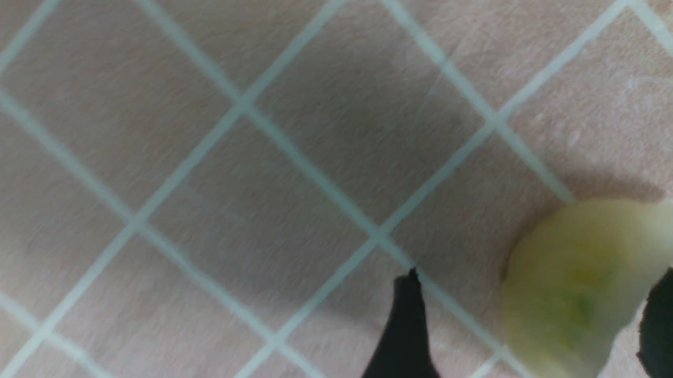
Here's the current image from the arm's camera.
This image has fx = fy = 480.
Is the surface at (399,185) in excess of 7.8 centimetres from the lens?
yep
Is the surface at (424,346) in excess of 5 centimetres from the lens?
yep
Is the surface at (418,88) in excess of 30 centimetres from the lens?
nope
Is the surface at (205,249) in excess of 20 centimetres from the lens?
nope
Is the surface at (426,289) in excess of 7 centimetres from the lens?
yep
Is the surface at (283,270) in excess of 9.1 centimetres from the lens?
yep
